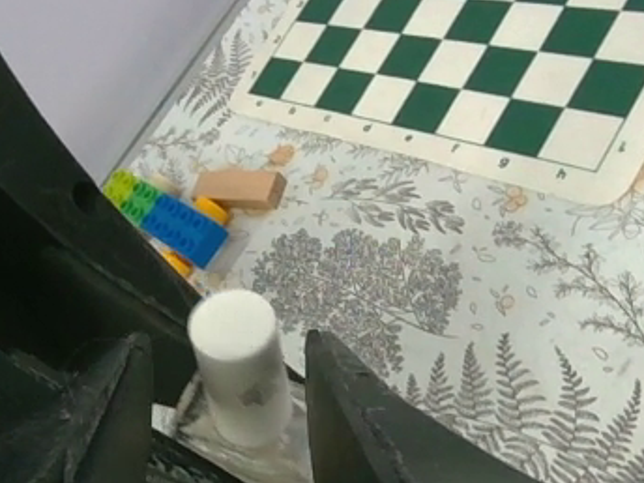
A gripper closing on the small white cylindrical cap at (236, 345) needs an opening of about 1.4 centimeters.
